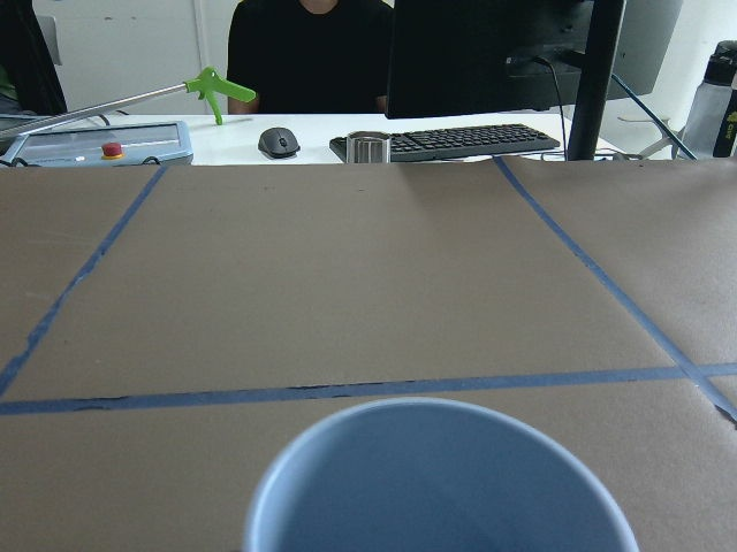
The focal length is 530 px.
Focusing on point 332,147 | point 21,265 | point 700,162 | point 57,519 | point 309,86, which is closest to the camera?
point 57,519

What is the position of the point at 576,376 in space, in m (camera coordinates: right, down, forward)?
(0.121, 0.060, 0.313)

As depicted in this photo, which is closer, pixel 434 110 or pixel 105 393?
pixel 105 393

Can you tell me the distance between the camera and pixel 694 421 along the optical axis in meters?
0.283

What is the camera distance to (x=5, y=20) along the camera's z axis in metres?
1.402

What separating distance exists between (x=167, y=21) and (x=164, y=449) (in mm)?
2392

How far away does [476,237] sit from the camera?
0.476m

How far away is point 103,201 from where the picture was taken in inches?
20.83

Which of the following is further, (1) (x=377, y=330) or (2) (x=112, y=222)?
(2) (x=112, y=222)

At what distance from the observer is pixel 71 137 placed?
38.04 inches

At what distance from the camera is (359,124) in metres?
1.205

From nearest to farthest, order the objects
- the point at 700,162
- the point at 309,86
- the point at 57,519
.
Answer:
1. the point at 57,519
2. the point at 700,162
3. the point at 309,86

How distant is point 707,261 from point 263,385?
37.8cm

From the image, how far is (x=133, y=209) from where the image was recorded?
1.688ft

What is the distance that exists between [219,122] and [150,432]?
101.9cm

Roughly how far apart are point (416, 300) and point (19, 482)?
0.251 m

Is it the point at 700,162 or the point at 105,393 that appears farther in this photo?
the point at 700,162

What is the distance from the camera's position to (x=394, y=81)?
674mm

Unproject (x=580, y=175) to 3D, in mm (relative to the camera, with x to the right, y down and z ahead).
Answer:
(249, -117, 628)

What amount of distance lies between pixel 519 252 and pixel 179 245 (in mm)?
289

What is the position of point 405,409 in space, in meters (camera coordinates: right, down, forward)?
(0.012, 0.044, 0.171)

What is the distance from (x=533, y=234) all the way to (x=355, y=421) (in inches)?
14.23

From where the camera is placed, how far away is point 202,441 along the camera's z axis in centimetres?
26.5
